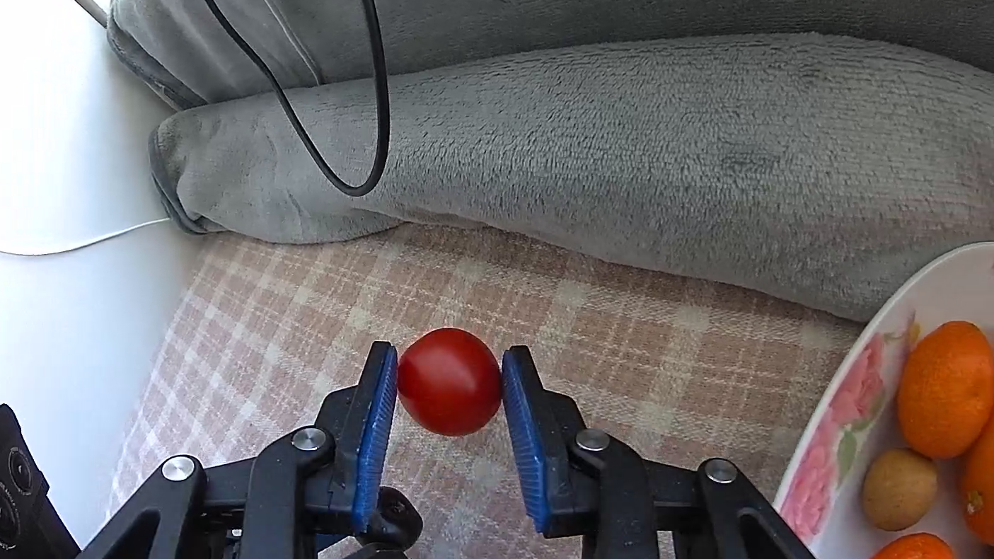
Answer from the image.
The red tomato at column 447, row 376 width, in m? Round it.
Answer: 0.03 metres
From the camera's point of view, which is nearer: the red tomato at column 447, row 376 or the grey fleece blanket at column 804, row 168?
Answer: the grey fleece blanket
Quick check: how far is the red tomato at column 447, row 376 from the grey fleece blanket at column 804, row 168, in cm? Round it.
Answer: 11 centimetres
